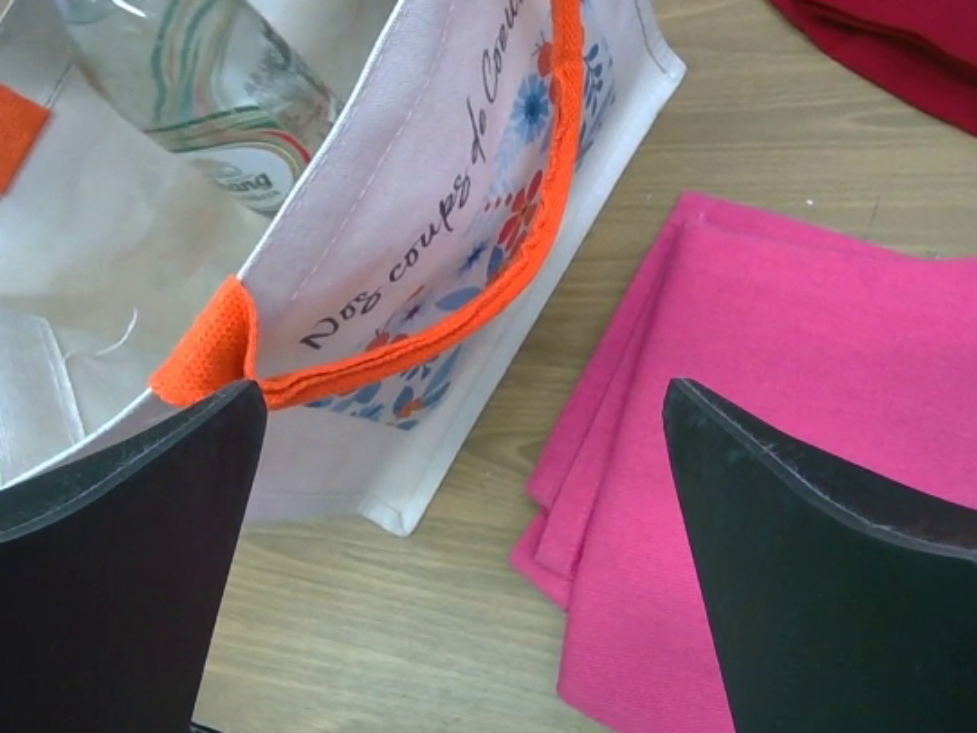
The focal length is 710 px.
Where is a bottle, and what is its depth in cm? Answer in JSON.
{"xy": [184, 58], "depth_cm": 24.6}
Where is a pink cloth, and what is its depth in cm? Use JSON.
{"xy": [905, 364], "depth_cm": 33.5}
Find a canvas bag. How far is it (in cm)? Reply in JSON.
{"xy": [109, 290], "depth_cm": 33.6}
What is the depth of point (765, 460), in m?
0.097
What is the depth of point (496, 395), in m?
0.425
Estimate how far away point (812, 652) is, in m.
0.083
